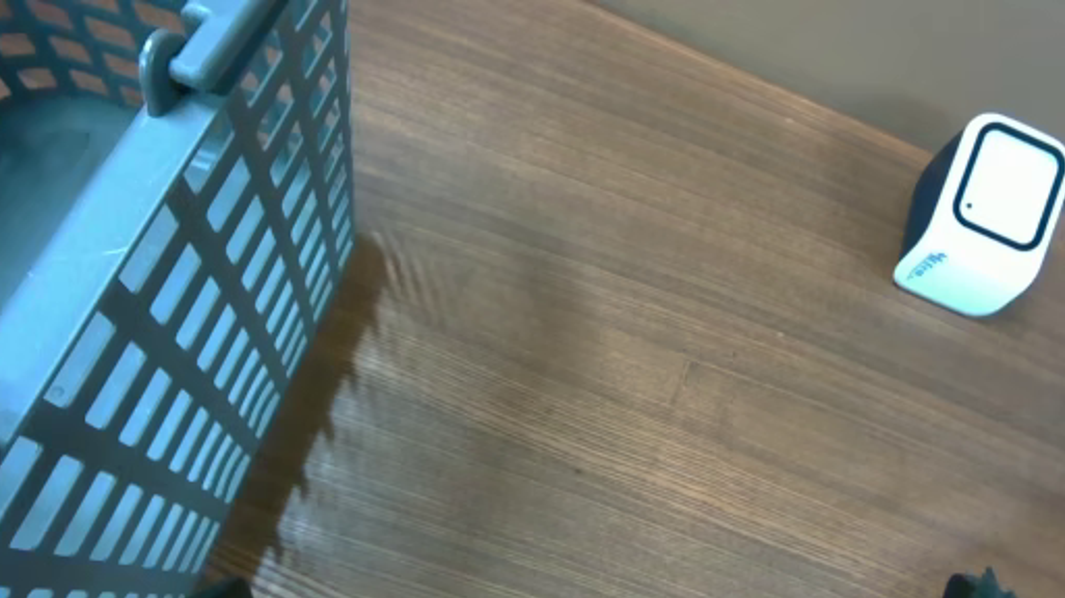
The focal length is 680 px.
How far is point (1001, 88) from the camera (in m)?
0.532
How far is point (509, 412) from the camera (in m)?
0.438
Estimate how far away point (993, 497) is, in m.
0.484
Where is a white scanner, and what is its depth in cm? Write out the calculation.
Position in the image: (995, 183)
Edge pixels: (949, 309), (1016, 121)
Apparent size = sqrt((1016 - 949)**2 + (309 - 121)**2) = 200 px
Real size ~ 14.3 cm
Depth = focal length * real size / apparent size = 680 * 14.3 / 200 = 48.6 cm
